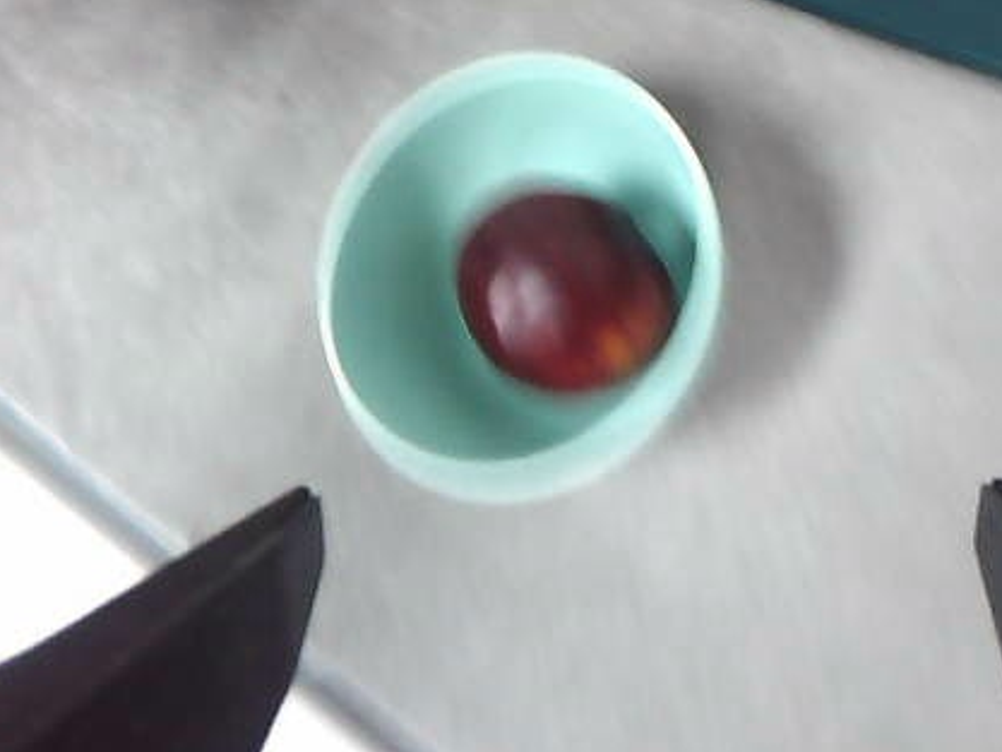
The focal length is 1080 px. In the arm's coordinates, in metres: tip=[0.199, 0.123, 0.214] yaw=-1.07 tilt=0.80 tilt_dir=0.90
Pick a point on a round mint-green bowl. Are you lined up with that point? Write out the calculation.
Round mint-green bowl: pixel (515, 123)
Going straight down, the gripper lands at: (916, 601)
Gap right in the picture ~ -0.105 m
Gap up in the picture ~ 0.139 m
Picture right, in the arm's axes = (cos(yaw), sin(yaw)) = (cos(-1.07), sin(-1.07)) = (0.480, -0.877)
Picture up, in the arm's axes = (-sin(yaw), cos(yaw)) = (0.877, 0.480)
Move = gap right * picture right + gap up * picture up = -0.105 * (0.480, -0.877) + 0.139 * (0.877, 0.480) = (0.072, 0.159) m
New position = tip + move = (0.199, 0.123) + (0.072, 0.159) = (0.271, 0.282) m
Length of the move = sqrt(0.072**2 + 0.159**2) = 0.175 m
Lined up (within 0.02 m)? 0.175 >= 0.02, so no
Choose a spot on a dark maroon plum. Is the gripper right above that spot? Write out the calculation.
Dark maroon plum: pixel (568, 303)
Going straight down, the gripper lands at: (916, 601)
Gap right in the picture ~ -0.077 m
Gap up in the picture ~ 0.073 m
Picture right, in the arm's axes = (cos(yaw), sin(yaw)) = (cos(-1.07), sin(-1.07)) = (0.480, -0.877)
Picture up, in the arm's axes = (-sin(yaw), cos(yaw)) = (0.877, 0.480)
Move = gap right * picture right + gap up * picture up = -0.077 * (0.480, -0.877) + 0.073 * (0.877, 0.480) = (0.027, 0.103) m
New position = tip + move = (0.199, 0.123) + (0.027, 0.103) = (0.226, 0.226) m
Length of the move = sqrt(0.027**2 + 0.103**2) = 0.106 m
Lined up (within 0.02 m)? 0.106 >= 0.02, so no
